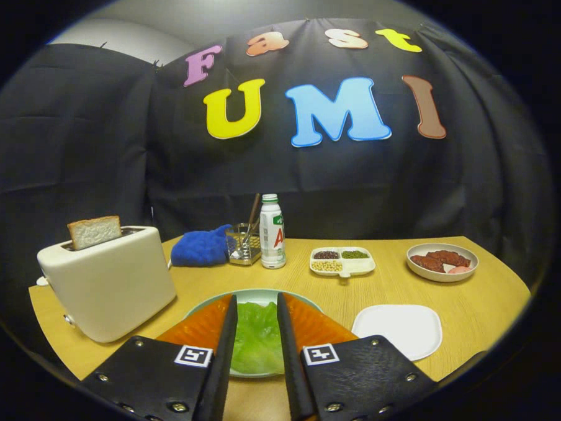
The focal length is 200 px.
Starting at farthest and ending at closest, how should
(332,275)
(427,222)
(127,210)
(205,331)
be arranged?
(127,210) → (427,222) → (332,275) → (205,331)

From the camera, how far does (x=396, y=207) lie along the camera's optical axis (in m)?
0.653

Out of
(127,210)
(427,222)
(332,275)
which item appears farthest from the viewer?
(127,210)

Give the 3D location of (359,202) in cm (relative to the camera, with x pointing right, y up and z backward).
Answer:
(28.4, 3.3, -69.1)

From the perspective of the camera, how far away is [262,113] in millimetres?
758

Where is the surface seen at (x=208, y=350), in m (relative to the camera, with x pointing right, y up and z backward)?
(-0.027, -0.065, -0.059)

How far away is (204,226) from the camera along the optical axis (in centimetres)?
93.3

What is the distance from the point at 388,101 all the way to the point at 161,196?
1219 mm

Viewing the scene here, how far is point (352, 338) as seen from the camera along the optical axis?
7.6cm

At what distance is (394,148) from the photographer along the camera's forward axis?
614 mm

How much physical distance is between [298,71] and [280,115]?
26.9 centimetres

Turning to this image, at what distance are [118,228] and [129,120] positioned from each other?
101.3 cm

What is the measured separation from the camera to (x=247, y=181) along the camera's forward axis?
0.821m

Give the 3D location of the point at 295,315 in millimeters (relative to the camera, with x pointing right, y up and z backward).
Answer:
(10, -72, -106)

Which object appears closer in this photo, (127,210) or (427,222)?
(427,222)

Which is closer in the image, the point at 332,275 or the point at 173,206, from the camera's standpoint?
the point at 332,275

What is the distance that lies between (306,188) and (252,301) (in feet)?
1.707

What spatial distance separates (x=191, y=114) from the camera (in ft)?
2.830

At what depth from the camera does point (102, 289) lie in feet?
0.589

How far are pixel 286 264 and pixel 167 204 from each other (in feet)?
2.627

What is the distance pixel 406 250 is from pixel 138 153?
139.6 centimetres

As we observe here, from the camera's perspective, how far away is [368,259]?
1.603 ft
